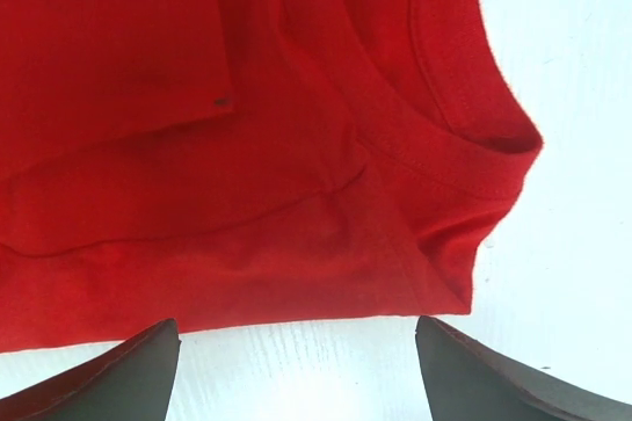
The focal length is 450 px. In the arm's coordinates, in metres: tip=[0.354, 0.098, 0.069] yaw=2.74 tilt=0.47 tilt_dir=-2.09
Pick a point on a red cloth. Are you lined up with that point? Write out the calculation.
Red cloth: pixel (204, 159)
Going straight down, the gripper lands at: (291, 274)
Offset right in the picture ≈ -0.032 m
Offset up in the picture ≈ 0.048 m
Picture right, in the arm's axes = (cos(yaw), sin(yaw)) = (cos(2.74), sin(2.74)) = (-0.920, 0.391)
Picture up, in the arm's axes = (-sin(yaw), cos(yaw)) = (-0.391, -0.920)
Move = offset right * picture right + offset up * picture up = -0.032 * (-0.920, 0.391) + 0.048 * (-0.391, -0.920) = (0.011, -0.057) m
Goal = tip + move = (0.354, 0.098) + (0.011, -0.057) = (0.365, 0.041) m
Distance to move = sqrt(0.011^2 + (-0.057)^2) = 0.058 m
Lined up (within 0.02 m)? 0.058 >= 0.02, so no
